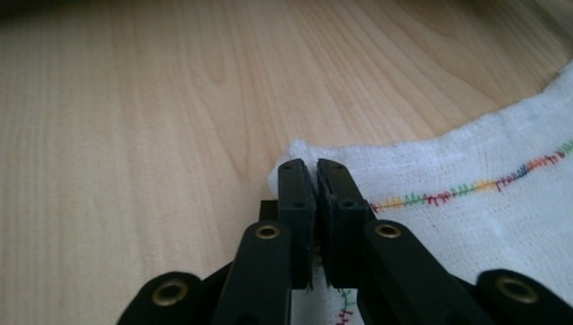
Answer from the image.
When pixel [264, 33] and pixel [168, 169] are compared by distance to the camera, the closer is pixel [168, 169].
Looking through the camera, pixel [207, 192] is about 113 millimetres away.
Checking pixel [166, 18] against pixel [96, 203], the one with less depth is pixel [96, 203].
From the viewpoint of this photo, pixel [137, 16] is 149 millimetres away.
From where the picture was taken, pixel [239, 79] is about 138 millimetres away.
